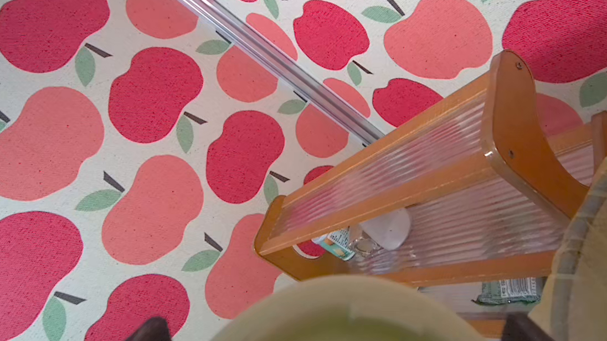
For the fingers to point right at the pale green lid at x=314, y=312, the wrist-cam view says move up.
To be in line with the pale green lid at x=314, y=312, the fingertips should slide 0.4 centimetres left.
